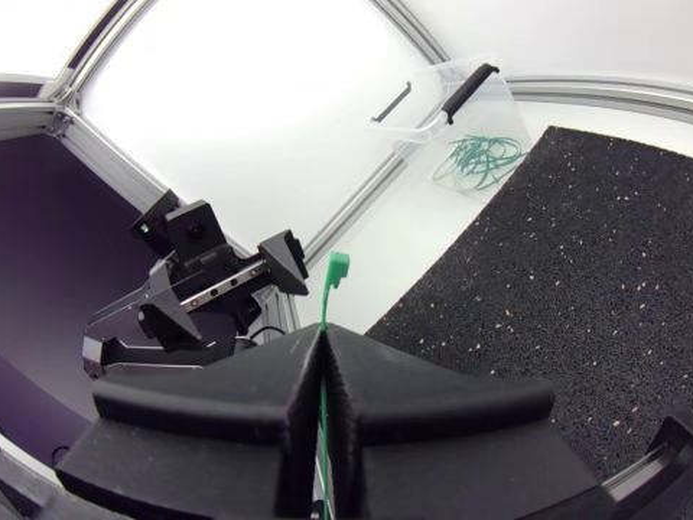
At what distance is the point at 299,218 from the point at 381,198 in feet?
0.684

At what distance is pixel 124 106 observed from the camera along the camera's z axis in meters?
0.578

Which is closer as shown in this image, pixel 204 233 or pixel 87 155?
pixel 204 233

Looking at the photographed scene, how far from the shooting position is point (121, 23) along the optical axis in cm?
45.9

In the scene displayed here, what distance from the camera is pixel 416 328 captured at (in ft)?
1.422

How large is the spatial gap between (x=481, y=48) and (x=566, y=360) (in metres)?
0.656

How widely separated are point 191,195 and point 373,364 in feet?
2.523

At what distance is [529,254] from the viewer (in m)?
0.359

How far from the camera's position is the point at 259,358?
0.065m

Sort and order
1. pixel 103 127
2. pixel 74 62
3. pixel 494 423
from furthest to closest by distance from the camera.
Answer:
1. pixel 103 127
2. pixel 74 62
3. pixel 494 423

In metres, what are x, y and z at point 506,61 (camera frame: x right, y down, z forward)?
(0.351, -0.418, 0.551)

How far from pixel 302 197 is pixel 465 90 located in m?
0.502

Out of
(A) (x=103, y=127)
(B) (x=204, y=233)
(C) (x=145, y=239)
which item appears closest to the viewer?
(B) (x=204, y=233)

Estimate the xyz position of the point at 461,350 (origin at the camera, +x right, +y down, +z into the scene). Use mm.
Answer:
(134, 106, 358)

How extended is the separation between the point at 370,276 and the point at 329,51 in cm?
52.5

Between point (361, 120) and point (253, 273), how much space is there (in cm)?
59.3

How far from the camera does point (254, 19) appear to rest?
0.582m

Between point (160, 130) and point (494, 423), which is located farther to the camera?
point (160, 130)

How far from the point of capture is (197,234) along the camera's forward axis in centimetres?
27.3

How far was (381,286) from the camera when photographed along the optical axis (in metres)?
0.570

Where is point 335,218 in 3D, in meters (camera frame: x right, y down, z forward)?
(-0.026, -0.101, 0.805)

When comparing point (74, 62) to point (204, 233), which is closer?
point (204, 233)

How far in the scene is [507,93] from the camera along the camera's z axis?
1.311ft
